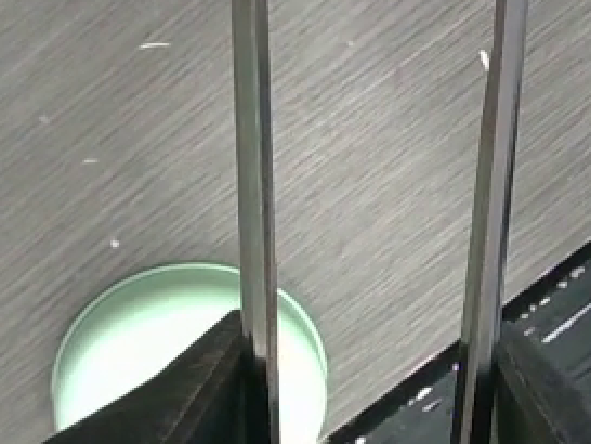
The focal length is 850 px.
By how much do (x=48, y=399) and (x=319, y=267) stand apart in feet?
0.397

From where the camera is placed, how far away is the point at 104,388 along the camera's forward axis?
32.6 centimetres

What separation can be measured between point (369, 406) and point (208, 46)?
17.0cm

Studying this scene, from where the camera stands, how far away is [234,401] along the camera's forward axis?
0.372ft

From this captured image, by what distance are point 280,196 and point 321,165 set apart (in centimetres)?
2.0

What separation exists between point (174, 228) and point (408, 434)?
144 mm

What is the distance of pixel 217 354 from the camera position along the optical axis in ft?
0.395

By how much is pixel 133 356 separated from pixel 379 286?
103 millimetres

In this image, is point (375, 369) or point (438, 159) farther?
point (375, 369)

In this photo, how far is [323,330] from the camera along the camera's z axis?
35.7cm

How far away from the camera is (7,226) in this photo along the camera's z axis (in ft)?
1.062

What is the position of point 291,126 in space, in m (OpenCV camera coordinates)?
(-0.001, -0.036, 0.325)

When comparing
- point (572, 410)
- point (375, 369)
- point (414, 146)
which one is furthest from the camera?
point (375, 369)

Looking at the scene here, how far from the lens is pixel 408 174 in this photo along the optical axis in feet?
1.110

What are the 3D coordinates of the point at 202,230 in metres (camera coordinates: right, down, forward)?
(-0.035, 0.004, 0.335)

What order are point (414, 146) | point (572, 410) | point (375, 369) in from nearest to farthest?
1. point (572, 410)
2. point (414, 146)
3. point (375, 369)

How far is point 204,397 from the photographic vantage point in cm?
10.3

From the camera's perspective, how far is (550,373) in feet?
0.363

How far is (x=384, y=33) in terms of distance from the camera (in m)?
0.317

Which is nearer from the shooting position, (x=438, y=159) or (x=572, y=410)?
(x=572, y=410)

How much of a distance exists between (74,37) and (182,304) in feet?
0.335

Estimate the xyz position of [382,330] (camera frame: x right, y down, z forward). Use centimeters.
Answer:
(3.7, 4.6, 36.2)
